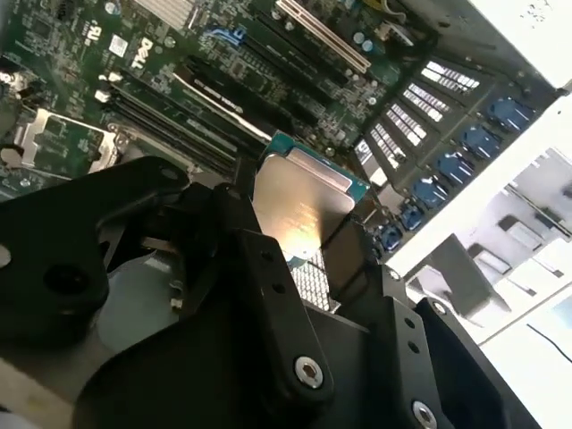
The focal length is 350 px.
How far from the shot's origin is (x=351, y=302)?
0.12 meters

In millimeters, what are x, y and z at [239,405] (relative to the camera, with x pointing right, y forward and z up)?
(-8, 60, -33)

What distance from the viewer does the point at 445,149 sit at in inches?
8.48

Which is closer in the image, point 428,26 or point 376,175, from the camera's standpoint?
point 428,26

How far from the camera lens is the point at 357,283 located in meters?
0.12

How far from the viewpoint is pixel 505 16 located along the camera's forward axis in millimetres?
150

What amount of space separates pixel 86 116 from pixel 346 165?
23.5 cm

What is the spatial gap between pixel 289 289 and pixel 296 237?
0.07 metres

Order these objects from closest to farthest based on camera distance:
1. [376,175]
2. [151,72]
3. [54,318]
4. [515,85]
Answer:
[54,318] → [515,85] → [376,175] → [151,72]

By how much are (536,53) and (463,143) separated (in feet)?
0.20

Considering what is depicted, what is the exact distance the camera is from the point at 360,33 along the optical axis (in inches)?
10.71

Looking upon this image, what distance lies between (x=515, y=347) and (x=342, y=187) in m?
0.56

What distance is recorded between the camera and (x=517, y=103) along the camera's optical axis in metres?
0.19

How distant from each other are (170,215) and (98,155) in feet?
0.89

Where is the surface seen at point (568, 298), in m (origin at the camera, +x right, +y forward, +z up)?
(0.397, 0.490, -0.119)

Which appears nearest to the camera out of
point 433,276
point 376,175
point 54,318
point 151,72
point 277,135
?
point 54,318

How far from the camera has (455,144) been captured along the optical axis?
0.21 m

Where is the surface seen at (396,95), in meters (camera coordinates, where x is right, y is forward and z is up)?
(0.096, 0.304, 0.103)

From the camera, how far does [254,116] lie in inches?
9.69

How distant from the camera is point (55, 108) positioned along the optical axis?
1.013 feet

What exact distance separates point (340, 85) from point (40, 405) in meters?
0.29

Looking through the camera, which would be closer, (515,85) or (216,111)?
(515,85)

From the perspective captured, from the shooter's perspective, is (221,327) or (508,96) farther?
(508,96)
